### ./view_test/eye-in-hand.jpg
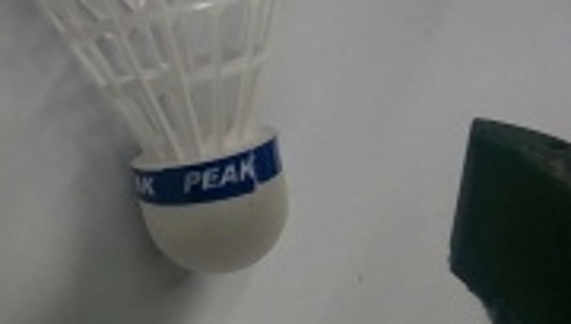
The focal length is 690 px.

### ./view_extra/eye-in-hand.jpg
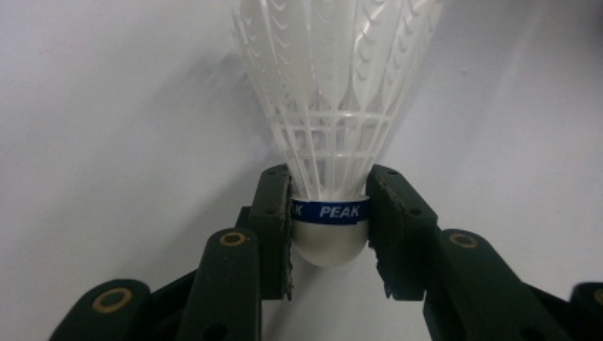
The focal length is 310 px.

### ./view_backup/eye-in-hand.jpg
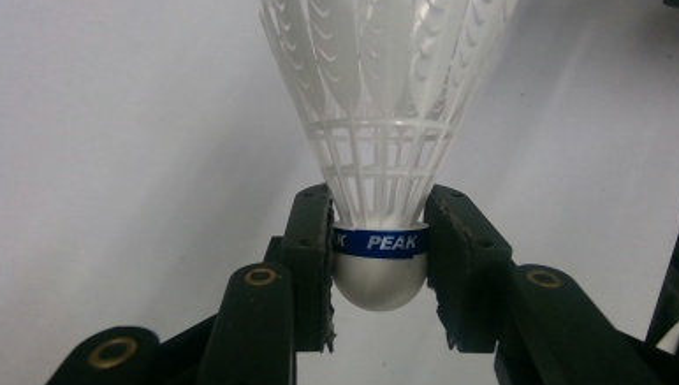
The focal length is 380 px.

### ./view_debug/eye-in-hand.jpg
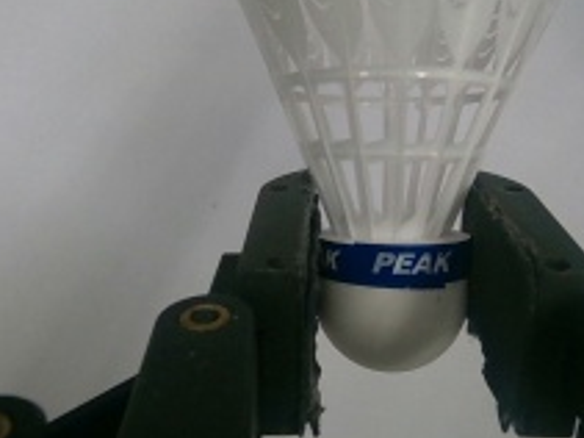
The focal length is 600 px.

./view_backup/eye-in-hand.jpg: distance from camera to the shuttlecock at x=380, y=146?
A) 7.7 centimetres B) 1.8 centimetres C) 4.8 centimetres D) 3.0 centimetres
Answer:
A
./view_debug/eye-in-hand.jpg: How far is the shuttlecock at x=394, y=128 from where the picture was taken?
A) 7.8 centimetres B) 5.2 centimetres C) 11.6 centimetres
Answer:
A
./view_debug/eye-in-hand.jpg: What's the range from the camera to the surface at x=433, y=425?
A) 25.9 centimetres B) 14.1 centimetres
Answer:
A
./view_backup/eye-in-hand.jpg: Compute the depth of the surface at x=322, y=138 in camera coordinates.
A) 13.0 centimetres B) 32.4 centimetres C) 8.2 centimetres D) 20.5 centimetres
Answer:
C
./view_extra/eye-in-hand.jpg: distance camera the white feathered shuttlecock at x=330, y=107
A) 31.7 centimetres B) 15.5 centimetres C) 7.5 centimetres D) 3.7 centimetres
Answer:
C
